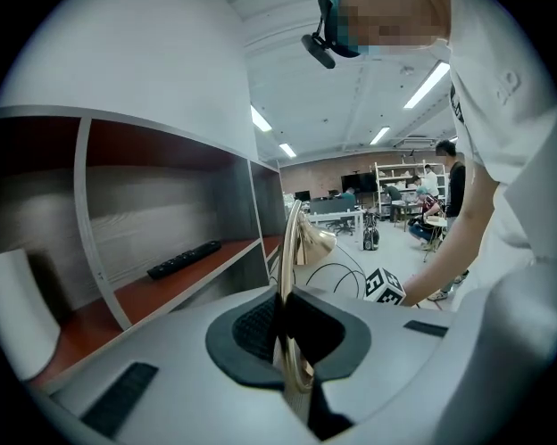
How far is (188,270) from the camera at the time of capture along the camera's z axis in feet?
0.647

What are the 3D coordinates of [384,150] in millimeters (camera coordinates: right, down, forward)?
(4019, -2766, 3970)

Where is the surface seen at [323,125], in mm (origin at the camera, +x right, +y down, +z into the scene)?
(1156, -2515, 2931)

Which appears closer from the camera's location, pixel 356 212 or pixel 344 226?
pixel 356 212

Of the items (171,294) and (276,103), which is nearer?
(171,294)

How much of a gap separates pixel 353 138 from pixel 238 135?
4.811 metres

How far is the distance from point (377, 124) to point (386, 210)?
2753 mm

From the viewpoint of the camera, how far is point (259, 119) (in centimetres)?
187.7

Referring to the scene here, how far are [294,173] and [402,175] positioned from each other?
13.720 feet

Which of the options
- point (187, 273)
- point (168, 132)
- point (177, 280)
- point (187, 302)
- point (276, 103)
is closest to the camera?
point (168, 132)

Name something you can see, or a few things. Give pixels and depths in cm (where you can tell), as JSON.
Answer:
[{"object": "black remote", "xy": [181, 259], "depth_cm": 21.1}, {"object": "brass cone", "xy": [315, 243]}]

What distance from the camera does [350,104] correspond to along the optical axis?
204.4 cm

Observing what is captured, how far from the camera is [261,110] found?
2169mm

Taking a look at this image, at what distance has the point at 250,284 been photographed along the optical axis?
1.321ft

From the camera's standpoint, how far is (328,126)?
2979 mm

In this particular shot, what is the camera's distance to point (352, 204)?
2.335 m

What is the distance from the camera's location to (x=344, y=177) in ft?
14.615

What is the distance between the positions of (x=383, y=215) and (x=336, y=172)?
7.439 feet
